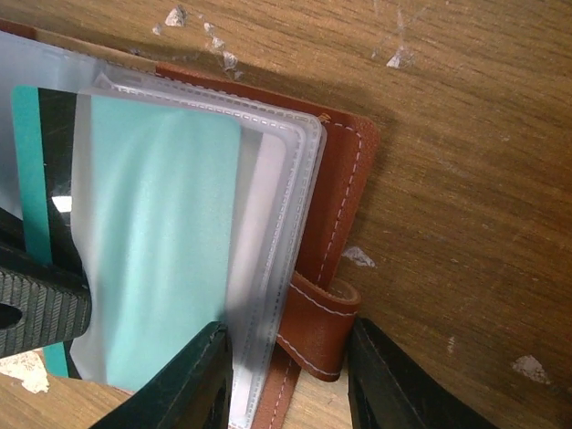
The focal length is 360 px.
Query: What's the distance between the card located at (159, 244) and the point at (230, 363)? A rough figure will do.
Result: Roughly 36 millimeters in a straight line.
Query: The card located at (159, 244) is how far from the camera? A rough figure will do.
Result: 89 millimeters.
Query: What distance is there between the point at (62, 262) and the point at (558, 382)? A rough figure will do.
Result: They're about 129 millimeters apart.
Query: The point at (202, 301) is less than 40 millimeters from camera, true?
Result: no
Query: the depth at the point at (558, 382)? A rough figure will do.
Result: The depth is 85 millimeters.
Query: Guess how far the point at (306, 95) is from the lens. A rough figure will do.
Result: Its depth is about 90 millimeters.
